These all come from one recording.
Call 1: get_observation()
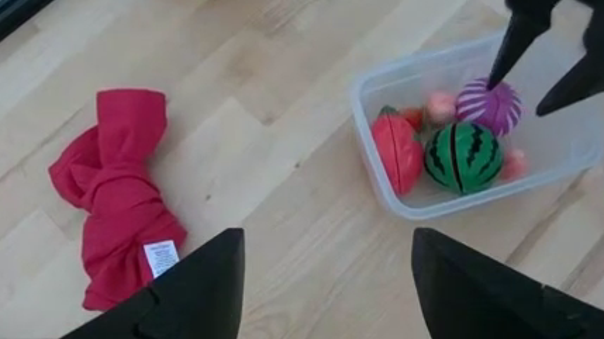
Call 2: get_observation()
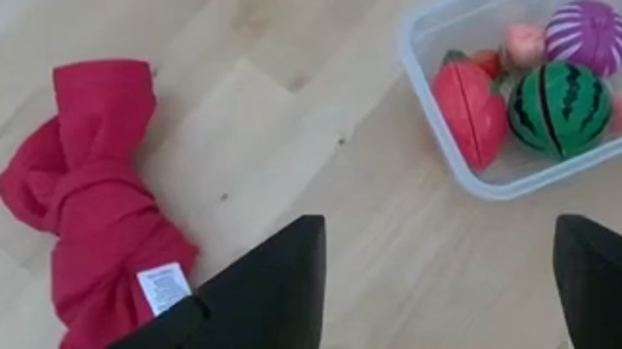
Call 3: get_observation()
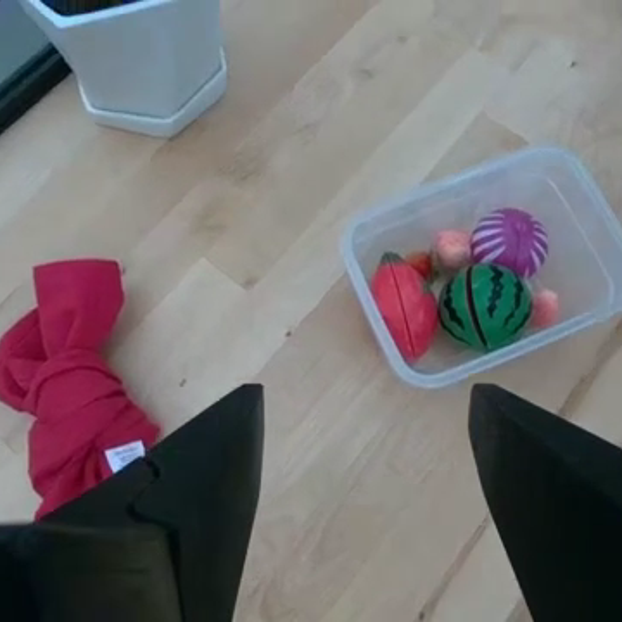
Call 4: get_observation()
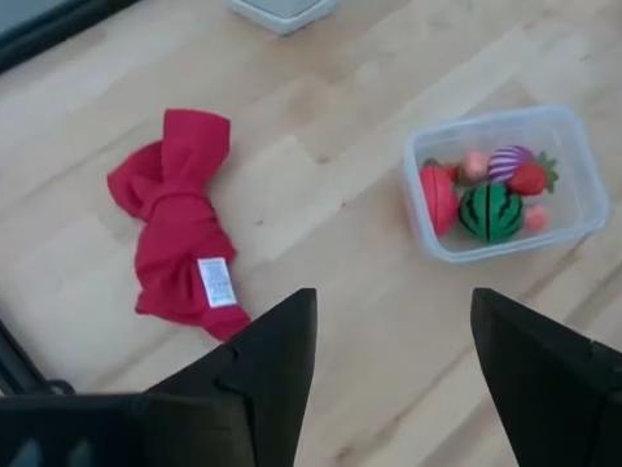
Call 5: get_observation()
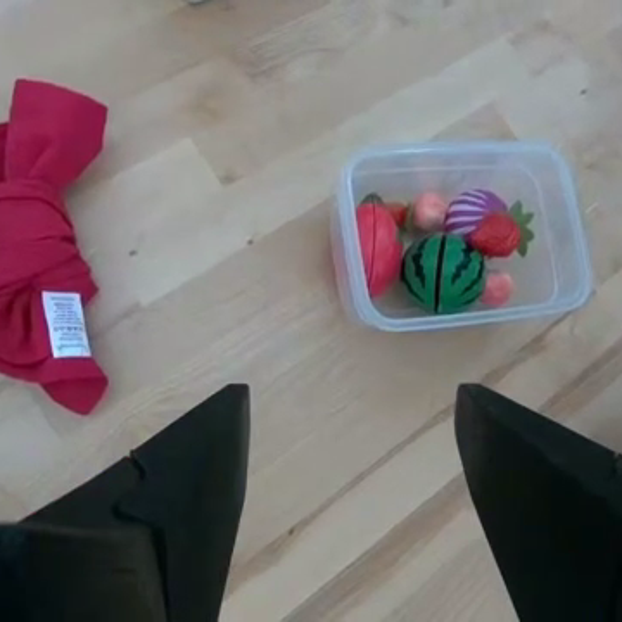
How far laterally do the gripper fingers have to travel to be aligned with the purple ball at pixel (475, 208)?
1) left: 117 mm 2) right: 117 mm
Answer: 2
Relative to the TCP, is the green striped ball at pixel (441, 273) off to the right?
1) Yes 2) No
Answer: 1
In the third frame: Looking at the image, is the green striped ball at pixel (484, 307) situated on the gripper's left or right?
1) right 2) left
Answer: 1
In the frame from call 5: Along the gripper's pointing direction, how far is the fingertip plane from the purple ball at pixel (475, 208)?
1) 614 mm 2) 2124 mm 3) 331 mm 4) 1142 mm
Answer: 3
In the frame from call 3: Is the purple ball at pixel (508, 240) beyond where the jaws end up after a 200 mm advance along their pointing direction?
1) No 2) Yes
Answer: 2
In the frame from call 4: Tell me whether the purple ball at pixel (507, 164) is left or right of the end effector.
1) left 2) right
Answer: 2
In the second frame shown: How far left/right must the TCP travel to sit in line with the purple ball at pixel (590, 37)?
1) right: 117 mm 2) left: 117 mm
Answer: 1
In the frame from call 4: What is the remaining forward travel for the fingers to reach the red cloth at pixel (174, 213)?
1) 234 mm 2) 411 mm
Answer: 1
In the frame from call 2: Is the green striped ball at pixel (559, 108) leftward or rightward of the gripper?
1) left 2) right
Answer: 2
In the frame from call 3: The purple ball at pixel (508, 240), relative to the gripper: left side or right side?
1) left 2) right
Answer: 2
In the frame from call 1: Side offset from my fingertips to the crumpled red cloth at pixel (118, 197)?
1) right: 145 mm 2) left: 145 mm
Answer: 2
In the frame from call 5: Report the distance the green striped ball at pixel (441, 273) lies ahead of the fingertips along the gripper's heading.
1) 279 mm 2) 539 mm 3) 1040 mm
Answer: 1
